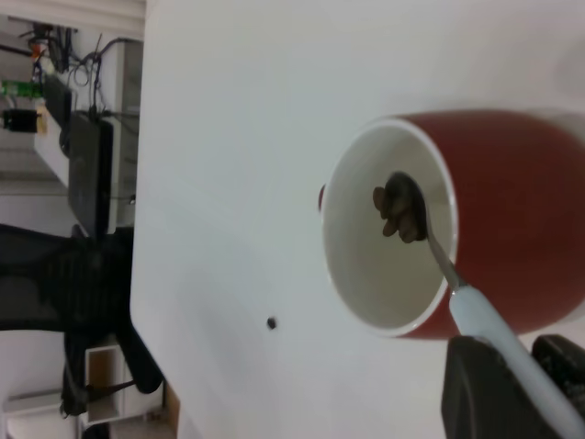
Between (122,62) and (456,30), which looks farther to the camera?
(122,62)

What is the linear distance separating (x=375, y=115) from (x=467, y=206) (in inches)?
6.90

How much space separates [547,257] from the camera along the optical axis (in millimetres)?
189

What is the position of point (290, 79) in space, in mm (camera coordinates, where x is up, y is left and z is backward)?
(105, 1, -421)

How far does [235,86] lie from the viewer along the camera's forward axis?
50.2cm

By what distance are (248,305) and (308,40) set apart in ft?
0.753

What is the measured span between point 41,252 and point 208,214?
1811 millimetres

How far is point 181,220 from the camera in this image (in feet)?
2.086

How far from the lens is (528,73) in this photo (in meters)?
0.249

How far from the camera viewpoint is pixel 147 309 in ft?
2.513

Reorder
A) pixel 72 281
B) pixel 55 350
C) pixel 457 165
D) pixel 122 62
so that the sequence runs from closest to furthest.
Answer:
pixel 457 165, pixel 122 62, pixel 72 281, pixel 55 350

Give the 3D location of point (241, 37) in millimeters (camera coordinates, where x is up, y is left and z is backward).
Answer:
(158, 44, -489)

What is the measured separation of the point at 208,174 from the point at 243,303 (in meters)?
0.141

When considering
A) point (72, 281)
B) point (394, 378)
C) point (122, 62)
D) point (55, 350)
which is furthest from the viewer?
point (55, 350)

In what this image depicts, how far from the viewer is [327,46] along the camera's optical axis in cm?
37.9

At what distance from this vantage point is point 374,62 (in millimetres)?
338

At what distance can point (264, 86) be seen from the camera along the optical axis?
45.8 centimetres

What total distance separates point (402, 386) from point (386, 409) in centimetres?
2.3

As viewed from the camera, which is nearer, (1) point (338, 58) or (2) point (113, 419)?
(1) point (338, 58)

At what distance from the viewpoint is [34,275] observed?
7.112 ft

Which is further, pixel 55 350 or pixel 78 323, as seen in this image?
pixel 55 350

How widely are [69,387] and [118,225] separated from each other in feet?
6.037

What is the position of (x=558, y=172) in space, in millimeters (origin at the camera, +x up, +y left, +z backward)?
(16, -92, -195)
